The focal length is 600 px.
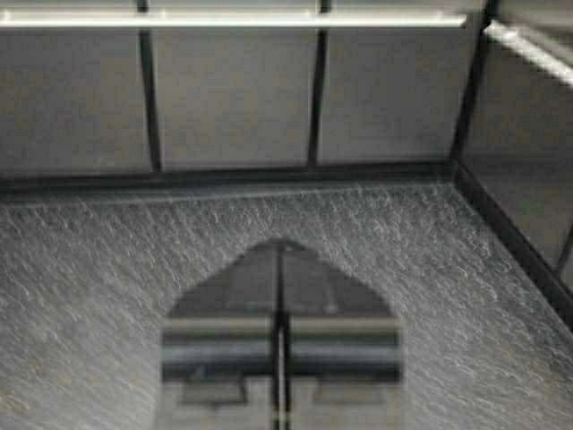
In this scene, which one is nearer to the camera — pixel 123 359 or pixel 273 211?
pixel 123 359

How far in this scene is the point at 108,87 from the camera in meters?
1.495

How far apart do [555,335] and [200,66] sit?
106.9 cm

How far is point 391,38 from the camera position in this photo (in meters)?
1.561

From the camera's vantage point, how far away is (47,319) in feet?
4.262

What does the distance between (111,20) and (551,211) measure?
112.0cm

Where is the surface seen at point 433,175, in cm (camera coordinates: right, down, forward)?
(45.1, -17.6, 184.7)

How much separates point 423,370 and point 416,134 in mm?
772

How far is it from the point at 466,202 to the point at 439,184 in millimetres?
111

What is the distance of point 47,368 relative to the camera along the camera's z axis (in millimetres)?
1190

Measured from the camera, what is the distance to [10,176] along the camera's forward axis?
158.6 centimetres

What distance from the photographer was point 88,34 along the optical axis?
4.625 feet

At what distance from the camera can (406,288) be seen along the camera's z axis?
1463mm

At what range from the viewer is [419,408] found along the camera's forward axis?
3.838 feet

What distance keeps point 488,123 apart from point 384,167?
12.53 inches

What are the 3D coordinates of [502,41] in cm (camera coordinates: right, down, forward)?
(55.5, -49.3, 154.1)

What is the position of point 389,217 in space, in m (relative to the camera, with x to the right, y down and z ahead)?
(0.292, -0.042, 1.709)

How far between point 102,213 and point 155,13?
553 millimetres

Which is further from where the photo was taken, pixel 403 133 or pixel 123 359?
pixel 403 133

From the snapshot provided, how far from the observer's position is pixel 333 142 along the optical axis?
171.6 cm
